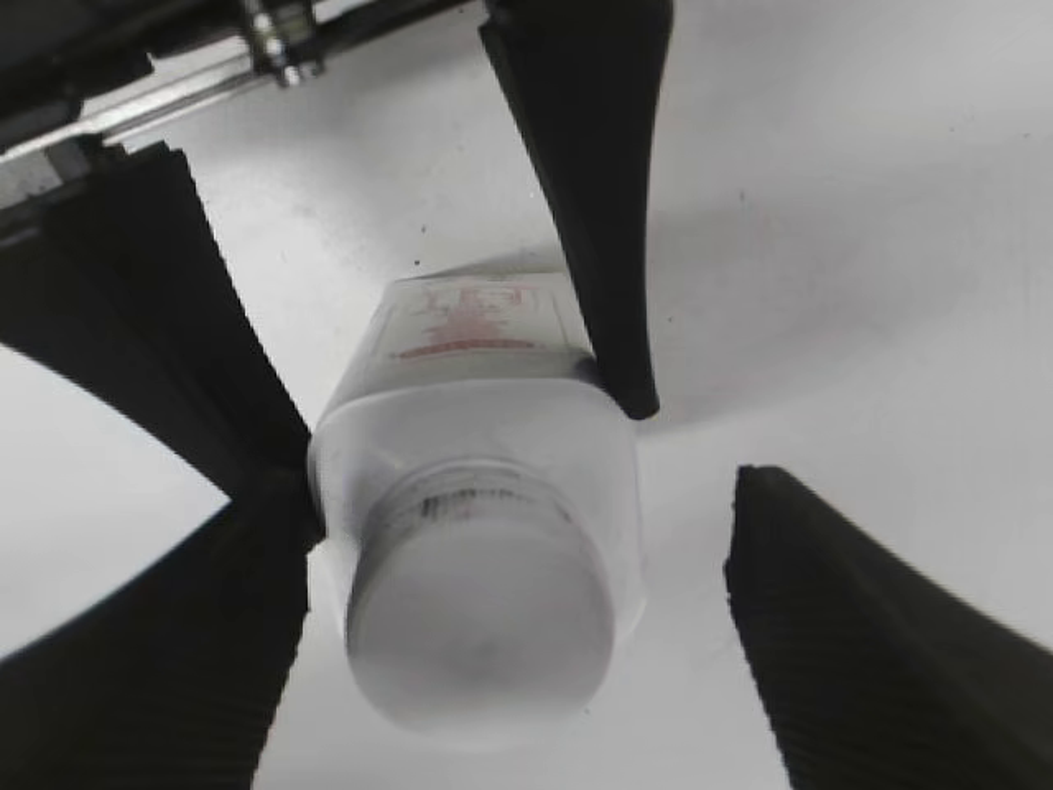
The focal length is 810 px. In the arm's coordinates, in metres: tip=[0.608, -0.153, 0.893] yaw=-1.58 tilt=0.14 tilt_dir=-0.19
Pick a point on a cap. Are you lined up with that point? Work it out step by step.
Cap: pixel (477, 634)
Where the gripper would land: (522, 534)
Gap right in the picture ≈ -0.007 m
Gap up in the picture ≈ -0.008 m
Picture right, in the arm's axes = (cos(yaw), sin(yaw)) = (cos(-1.58), sin(-1.58)) = (-0.009, -1.000)
Picture up, in the arm's axes = (-sin(yaw), cos(yaw)) = (1.000, -0.009)
Move = gap right × picture right + gap up × picture up = -0.007 × (-0.009, -1.000) + (-0.008) × (1.000, -0.009) = (-0.008, 0.007) m
New position = tip + move = (0.608, -0.153) + (-0.008, 0.007) = (0.600, -0.146) m
Distance to move = √((-0.008)² + 0.007²) = 0.011 m
Lined up (within 0.02 m)? 0.011 < 0.02, so yes
